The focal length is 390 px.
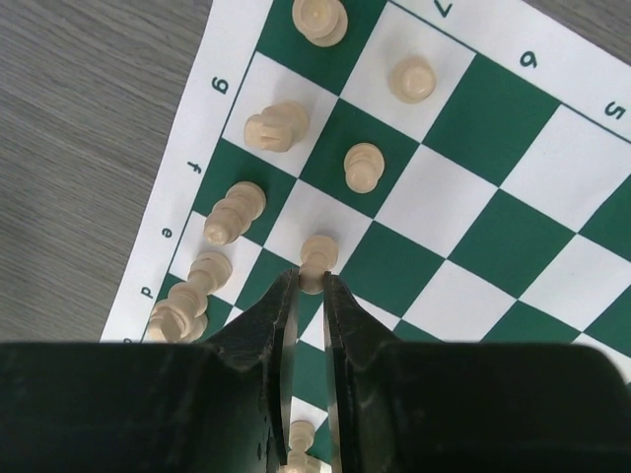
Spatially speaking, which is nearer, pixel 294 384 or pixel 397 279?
pixel 397 279

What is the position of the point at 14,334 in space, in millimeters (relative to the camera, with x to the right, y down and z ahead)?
(-176, 57, 222)

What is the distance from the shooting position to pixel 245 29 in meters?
0.144

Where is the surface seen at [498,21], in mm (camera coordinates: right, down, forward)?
(63, -75, 134)

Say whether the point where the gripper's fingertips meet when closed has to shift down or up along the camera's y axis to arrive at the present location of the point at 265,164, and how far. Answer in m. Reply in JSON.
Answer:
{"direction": "up", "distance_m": 0.048}

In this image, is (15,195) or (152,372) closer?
(152,372)

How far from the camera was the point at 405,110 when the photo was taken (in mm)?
148

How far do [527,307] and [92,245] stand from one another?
0.211 m

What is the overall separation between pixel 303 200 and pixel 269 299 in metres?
0.066

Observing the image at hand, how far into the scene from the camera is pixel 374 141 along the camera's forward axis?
0.506 ft

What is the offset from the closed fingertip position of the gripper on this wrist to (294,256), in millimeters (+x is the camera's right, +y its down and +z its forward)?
(-8, -8, 29)

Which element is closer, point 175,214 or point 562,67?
point 562,67

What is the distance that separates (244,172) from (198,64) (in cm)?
4.6

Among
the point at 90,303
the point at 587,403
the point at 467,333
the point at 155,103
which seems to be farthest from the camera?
the point at 90,303

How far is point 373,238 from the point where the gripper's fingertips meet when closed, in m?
0.038

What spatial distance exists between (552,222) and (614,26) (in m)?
0.071

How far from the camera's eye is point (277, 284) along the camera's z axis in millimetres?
127

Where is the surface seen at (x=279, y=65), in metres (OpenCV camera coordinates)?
(-0.014, -0.066, 0.148)

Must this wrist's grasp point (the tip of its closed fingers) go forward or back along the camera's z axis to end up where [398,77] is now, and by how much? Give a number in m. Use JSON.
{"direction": "back", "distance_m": 0.020}

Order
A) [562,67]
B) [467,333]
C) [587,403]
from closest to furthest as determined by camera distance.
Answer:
[587,403]
[562,67]
[467,333]

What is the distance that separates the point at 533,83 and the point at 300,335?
14.8 centimetres

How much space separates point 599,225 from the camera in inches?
6.12

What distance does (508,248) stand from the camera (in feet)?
0.538

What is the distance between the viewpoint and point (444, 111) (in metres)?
0.147

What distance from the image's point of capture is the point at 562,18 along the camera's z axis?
5.20 inches

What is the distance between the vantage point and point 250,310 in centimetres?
10.2

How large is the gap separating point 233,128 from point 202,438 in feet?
0.451
